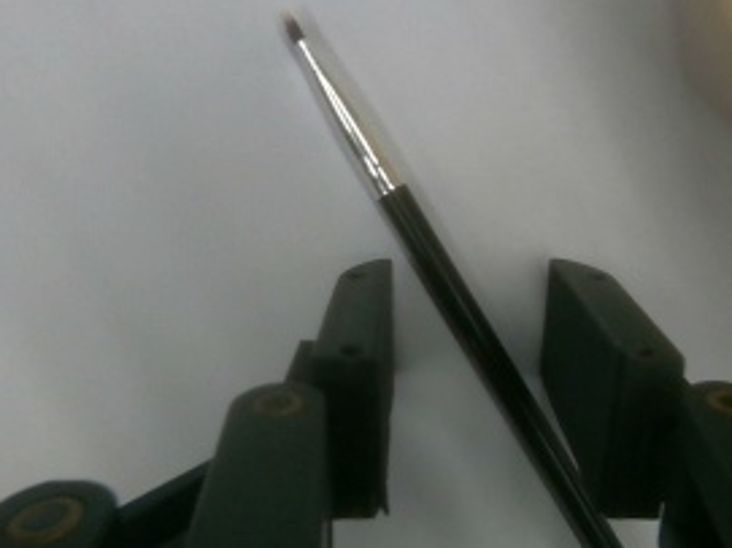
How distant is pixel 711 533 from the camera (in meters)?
0.059

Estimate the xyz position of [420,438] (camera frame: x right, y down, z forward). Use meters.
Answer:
(0.011, 0.032, 0.113)

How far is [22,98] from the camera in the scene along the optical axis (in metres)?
0.115

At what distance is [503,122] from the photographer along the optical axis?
0.107 metres

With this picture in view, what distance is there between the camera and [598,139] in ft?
0.346

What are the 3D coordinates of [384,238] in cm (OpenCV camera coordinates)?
(0.4, -0.7, 11.1)

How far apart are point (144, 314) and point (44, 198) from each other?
0.094ft

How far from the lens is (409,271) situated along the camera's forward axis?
0.110 meters

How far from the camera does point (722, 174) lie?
0.341 feet

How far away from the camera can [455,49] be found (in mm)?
107

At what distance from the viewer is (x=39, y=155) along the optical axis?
115mm

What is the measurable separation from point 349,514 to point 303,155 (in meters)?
0.065

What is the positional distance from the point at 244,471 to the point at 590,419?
0.044m

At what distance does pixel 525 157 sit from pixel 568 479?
0.061m

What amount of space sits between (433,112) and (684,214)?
0.167 ft

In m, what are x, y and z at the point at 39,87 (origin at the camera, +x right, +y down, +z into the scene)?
(-0.061, -0.035, 0.114)

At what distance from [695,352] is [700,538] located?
0.055 metres

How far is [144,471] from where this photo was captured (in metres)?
0.118
